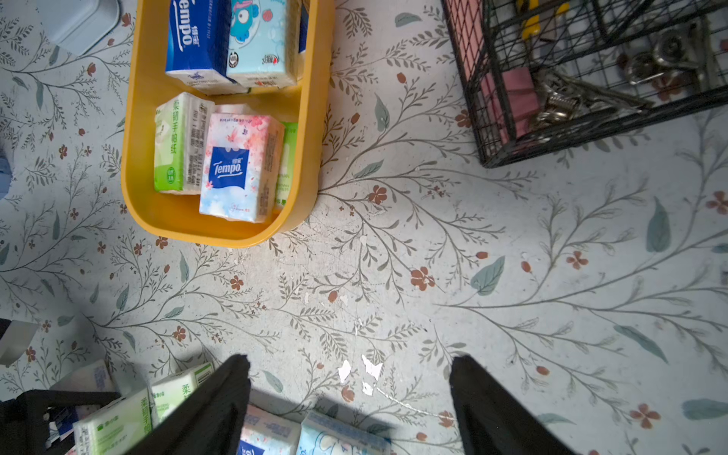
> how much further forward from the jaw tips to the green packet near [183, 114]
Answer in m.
0.150 meters
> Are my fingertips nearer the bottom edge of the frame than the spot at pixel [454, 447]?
no
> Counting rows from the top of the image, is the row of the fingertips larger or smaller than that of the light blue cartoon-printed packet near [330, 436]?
smaller
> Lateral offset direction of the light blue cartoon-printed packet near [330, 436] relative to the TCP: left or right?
left
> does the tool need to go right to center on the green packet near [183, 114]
no
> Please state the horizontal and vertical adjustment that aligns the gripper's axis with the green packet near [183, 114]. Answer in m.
left by 0.134 meters; up by 0.069 meters
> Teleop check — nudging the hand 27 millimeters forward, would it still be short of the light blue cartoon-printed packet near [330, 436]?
yes
